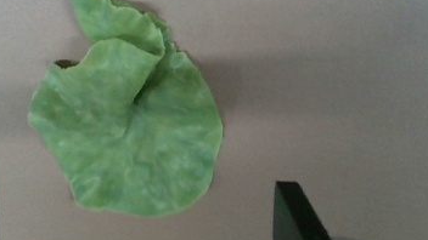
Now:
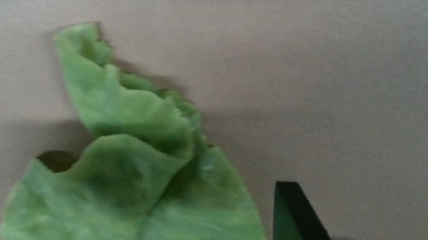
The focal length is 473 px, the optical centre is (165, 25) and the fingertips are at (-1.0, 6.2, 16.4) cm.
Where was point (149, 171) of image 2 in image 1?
[133, 65]
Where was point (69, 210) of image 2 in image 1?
[77, 100]
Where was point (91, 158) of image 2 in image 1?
[92, 56]
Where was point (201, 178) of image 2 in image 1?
[172, 74]
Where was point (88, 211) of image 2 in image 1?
[91, 100]
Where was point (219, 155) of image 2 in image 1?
[185, 58]
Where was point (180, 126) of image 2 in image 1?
[156, 35]
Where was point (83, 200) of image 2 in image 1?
[87, 91]
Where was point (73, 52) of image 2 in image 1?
out of view
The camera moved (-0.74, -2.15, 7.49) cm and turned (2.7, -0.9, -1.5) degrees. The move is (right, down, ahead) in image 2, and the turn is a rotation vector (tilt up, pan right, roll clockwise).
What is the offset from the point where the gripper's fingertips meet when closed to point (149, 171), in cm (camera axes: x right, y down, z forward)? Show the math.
Same point in image 1: (133, 65)
Lens distortion: small
With the camera's turn undone = (133, 65) rotated by (-2.7, 0.9, 1.5) degrees = (139, 87)
Disparity in y = 87 - 171 = -84 px
Pixels from centre = 87 - 25 = 62 px
Depth = (focal length * move down - pixels from centre * move ahead) / disparity = (473 * (-2.15) - 62 * 7.49) / (-84) = (-1016.95 - 464.38) / (-84) = -1481.33 / (-84) = 17.6 cm
Right of the camera = (x - centre x) * depth / focal length = (149 - 165) * 17.6 / 473 = -0.6 cm
Down from the camera = (y - centre y) * depth / focal length = (171 - 25) * 17.6 / 473 = 5.4 cm
From the fingertips = (right, down, depth) - fingertips = (-0.6, 5.4, 17.6) - (-1.0, 6.2, 16.4) = (0.4, -0.8, 1.2) cm
Would closing now pinch that exact spot? maybe
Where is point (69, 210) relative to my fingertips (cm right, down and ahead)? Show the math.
Same point in image 1: (77, 100)
Lens distortion: small
With the camera's turn undone = (77, 100) rotated by (-2.7, 0.9, 1.5) degrees = (82, 121)
Disparity in y = 121 - 210 = -89 px
Pixels from centre = 121 - 25 = 96 px
Depth = (focal length * move down - pixels from centre * move ahead) / disparity = (473 * (-2.15) - 96 * 7.49) / (-89) = (-1016.95 - 719.04) / (-89) = -1735.99 / (-89) = 19.5 cm
Right of the camera = (x - centre x) * depth / focal length = (69 - 165) * 19.5 / 473 = -4.0 cm
Down from the camera = (y - centre y) * depth / focal length = (210 - 25) * 19.5 / 473 = 7.6 cm
From the fingertips = (right, down, depth) - fingertips = (-4.0, 7.6, 19.5) - (-1.0, 6.2, 16.4) = (-3.0, 1.4, 3.1) cm
Would closing now pinch that exact spot? no
